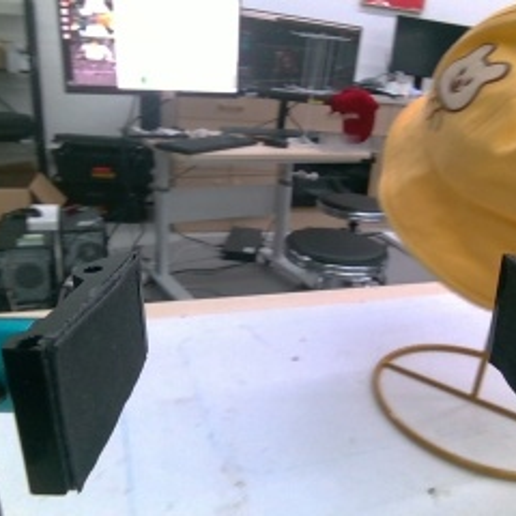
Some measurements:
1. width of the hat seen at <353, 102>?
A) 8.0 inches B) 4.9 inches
B)
